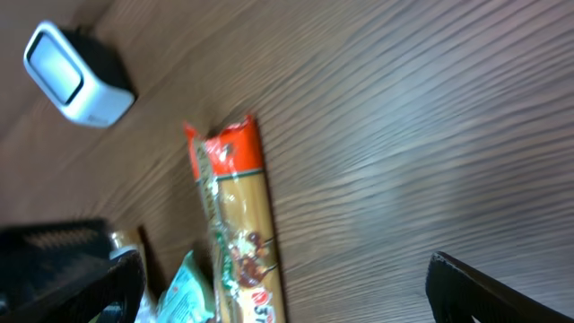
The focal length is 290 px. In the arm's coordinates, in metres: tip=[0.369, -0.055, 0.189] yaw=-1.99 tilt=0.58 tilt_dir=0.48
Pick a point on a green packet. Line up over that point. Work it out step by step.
Green packet: pixel (186, 303)
Going straight down, the gripper lands at: (382, 182)
Offset right in the picture ≈ -0.231 m
Offset up in the picture ≈ -0.171 m
Picture right, in the arm's axes = (cos(yaw), sin(yaw)) = (cos(-1.99), sin(-1.99)) = (-0.407, -0.913)
Picture up, in the arm's axes = (-sin(yaw), cos(yaw)) = (0.913, -0.407)
Move = offset right * picture right + offset up * picture up = -0.231 * (-0.407, -0.913) + (-0.171) * (0.913, -0.407) = (-0.062, 0.281) m
Target = tip + move = (0.369, -0.055) + (-0.062, 0.281) = (0.307, 0.226) m
Distance to move = sqrt((-0.062)^2 + 0.281^2) = 0.288 m
Lined up already (within 0.02 m)? 0.288 >= 0.02, so no
